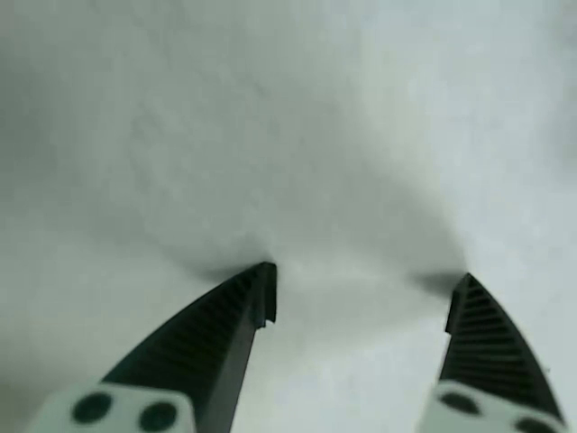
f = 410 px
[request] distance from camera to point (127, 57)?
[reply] 9.6 cm
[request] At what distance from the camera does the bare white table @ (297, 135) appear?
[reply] 10.2 cm
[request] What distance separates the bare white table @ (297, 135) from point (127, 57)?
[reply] 4.4 cm
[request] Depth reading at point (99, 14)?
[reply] 9.2 cm
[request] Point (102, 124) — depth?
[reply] 10.2 cm
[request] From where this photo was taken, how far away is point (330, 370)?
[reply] 12.9 cm
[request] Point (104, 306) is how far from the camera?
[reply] 12.2 cm
